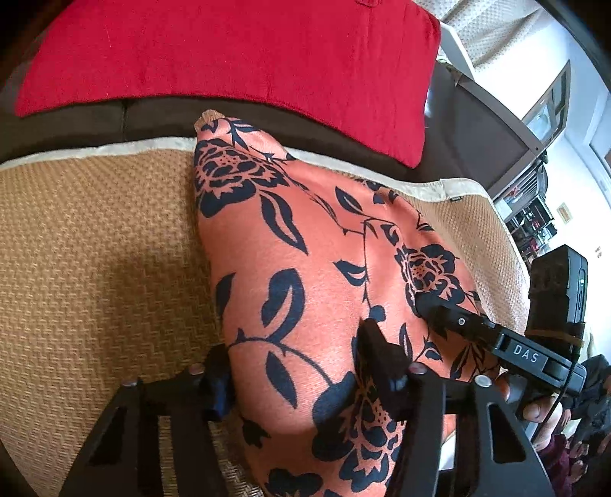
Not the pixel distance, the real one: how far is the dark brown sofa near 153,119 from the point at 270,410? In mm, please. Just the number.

394

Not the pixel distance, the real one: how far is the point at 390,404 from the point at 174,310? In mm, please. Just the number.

163

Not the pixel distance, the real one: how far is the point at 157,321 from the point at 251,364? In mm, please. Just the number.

118

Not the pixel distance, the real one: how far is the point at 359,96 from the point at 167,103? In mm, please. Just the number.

348

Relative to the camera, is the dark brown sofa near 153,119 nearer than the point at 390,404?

No.

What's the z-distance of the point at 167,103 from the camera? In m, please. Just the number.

0.251

